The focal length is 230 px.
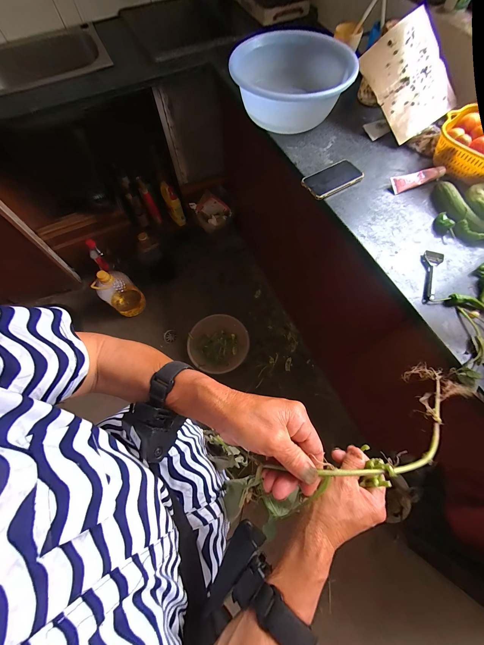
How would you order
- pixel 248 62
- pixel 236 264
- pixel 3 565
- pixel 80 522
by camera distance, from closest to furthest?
pixel 3 565 < pixel 80 522 < pixel 248 62 < pixel 236 264

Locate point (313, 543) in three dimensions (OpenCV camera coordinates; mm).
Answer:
(74, 230, 243)

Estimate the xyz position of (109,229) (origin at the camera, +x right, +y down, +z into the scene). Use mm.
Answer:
(-716, -502, 1260)

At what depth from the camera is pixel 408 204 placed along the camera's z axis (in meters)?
0.57

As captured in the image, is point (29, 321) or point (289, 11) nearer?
point (29, 321)

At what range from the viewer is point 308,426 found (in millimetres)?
225

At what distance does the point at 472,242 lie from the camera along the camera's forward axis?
523 millimetres

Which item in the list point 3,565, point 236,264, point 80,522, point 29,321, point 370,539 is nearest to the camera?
point 3,565

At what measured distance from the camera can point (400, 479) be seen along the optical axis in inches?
38.47

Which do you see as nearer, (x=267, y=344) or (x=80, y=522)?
(x=80, y=522)

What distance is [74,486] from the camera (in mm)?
158

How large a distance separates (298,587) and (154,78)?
129.6 centimetres

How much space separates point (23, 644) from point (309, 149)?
0.87 metres

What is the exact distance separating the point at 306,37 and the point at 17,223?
129.0 centimetres

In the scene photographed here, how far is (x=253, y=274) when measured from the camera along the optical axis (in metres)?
1.47

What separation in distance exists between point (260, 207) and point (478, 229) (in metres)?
1.08

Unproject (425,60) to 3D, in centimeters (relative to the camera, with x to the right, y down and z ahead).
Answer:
(46.4, -66.3, 59.1)

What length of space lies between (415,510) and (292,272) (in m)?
1.22

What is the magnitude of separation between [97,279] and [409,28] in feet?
4.25

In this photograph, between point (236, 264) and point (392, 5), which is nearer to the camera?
point (392, 5)

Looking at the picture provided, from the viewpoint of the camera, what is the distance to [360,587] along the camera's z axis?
2.979 ft

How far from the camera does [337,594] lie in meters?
0.93

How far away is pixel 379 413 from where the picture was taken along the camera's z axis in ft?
3.47
